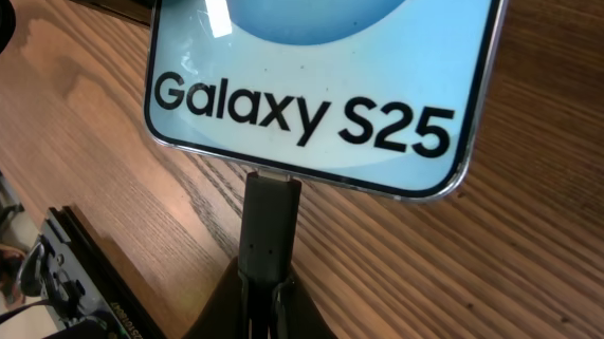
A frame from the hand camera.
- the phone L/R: right
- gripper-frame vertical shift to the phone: up: 2.3 in
